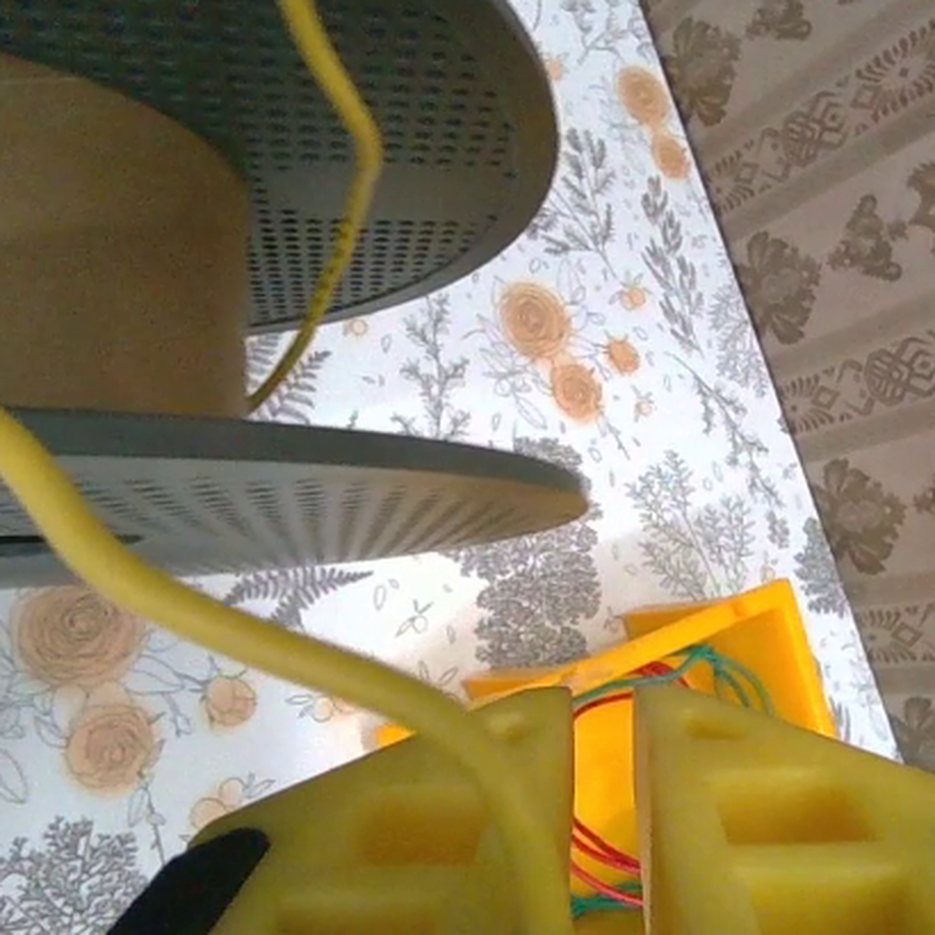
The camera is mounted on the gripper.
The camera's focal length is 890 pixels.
Is the perforated flange at (149, 5) at a distance of less than 67mm from the tips of the gripper fingers? (Y/N)
N
